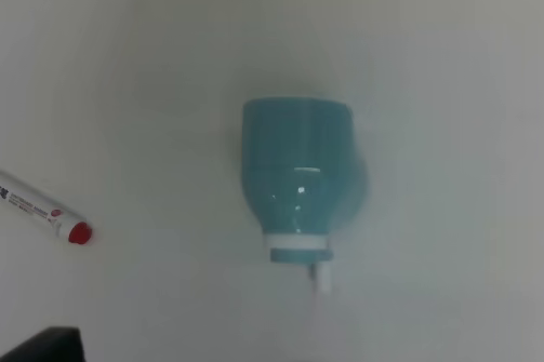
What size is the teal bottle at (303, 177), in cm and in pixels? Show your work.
Physical size ≈ 8.8 cm
Opposite edges: (303, 97), (303, 264)
Apparent size = 264 - 97 = 167 px
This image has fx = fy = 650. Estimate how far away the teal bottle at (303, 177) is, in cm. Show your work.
Distance = focal length × physical size / apparent size = 650 × 8.8 / 167 = 34.3 cm
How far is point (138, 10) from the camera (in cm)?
45.1
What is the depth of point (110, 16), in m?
0.454
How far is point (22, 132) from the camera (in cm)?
45.9
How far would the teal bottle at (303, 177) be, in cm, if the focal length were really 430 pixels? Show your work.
Distance = focal length × physical size / apparent size = 430 × 8.8 / 167 = 22.7 cm
